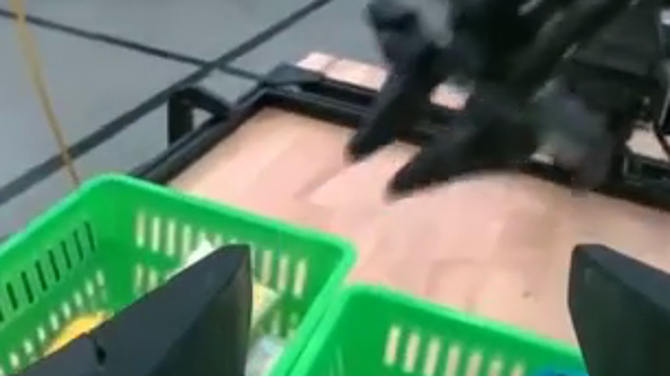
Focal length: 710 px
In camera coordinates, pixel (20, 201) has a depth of 82 in.
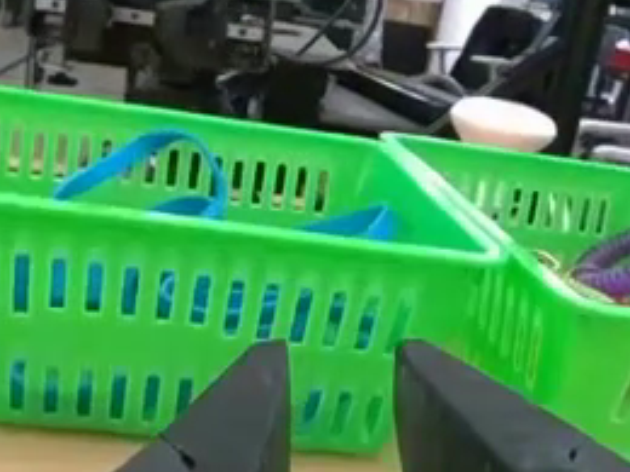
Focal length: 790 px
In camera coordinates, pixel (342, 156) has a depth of 10 in.
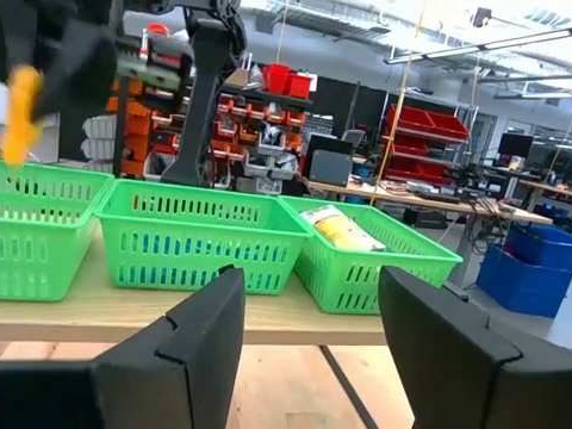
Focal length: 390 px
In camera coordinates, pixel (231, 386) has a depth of 3 in.
